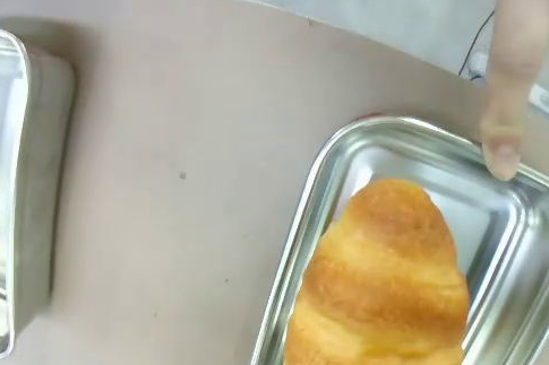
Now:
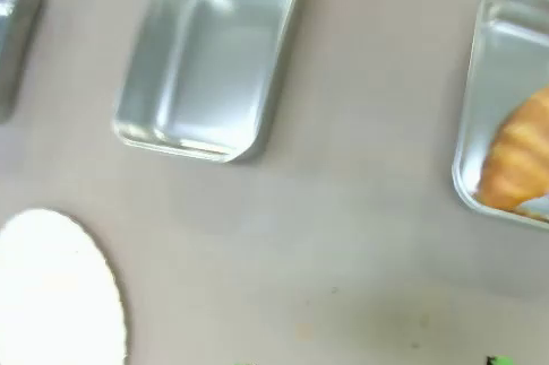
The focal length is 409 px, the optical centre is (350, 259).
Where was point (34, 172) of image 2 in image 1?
out of view
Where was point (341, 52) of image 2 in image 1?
[120, 182]
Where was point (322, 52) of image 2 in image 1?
[97, 179]
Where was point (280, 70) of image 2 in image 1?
[36, 229]
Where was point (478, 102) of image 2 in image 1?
hidden
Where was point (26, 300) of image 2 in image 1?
out of view
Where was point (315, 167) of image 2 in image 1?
[105, 332]
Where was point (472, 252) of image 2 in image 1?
out of view
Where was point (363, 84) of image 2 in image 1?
[150, 235]
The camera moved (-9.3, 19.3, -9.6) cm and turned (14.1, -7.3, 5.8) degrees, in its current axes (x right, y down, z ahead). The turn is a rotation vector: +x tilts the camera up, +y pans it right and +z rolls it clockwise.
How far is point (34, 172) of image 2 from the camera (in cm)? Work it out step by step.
Match in image 1: out of view, so can't triangulate
Estimated depth ≈ 34.1 cm
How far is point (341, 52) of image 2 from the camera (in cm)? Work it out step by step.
Match in image 1: (120, 182)
Lens distortion: too large to triangulate
Estimated depth ≈ 31.1 cm
